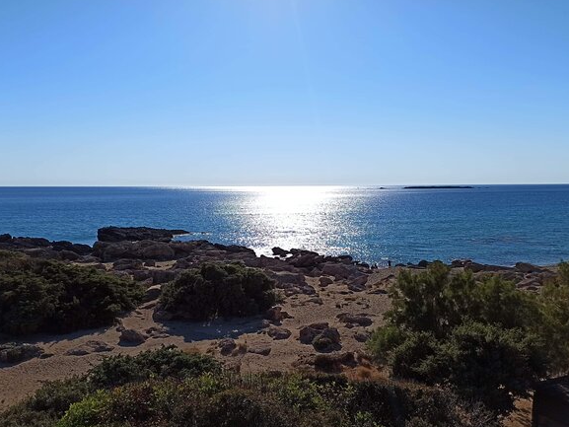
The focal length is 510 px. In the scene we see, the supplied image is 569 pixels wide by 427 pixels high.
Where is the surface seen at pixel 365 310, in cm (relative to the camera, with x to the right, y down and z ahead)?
(297, 356, 1872)

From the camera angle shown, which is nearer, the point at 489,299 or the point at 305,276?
the point at 489,299

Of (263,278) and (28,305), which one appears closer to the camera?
(28,305)

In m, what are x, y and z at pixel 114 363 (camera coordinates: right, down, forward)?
(-3.05, 2.70, 9.09)

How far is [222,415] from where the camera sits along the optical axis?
5.38 m

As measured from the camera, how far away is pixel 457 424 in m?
6.59

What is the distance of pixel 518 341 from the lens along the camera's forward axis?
8272 mm

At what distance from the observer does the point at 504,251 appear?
46.2 metres

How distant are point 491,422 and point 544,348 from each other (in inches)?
84.6

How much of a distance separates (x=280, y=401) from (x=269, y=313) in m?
11.5

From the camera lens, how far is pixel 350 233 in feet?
222

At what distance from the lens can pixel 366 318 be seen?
16.8m

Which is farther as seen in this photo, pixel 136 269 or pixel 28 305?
pixel 136 269

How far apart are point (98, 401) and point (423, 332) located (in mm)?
5635

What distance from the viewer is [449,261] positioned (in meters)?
41.0

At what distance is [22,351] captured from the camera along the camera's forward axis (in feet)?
42.9

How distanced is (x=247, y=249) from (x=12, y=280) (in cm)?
2803

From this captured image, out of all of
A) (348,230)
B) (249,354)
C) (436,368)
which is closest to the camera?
(436,368)

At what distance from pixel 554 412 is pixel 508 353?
39.0 inches

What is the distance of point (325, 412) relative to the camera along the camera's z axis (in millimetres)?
6141

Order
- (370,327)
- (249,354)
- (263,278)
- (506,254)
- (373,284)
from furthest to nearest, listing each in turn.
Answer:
(506,254) → (373,284) → (263,278) → (370,327) → (249,354)

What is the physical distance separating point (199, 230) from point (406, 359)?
6709cm

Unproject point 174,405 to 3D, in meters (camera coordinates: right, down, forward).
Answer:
(-1.21, 2.11, 5.56)
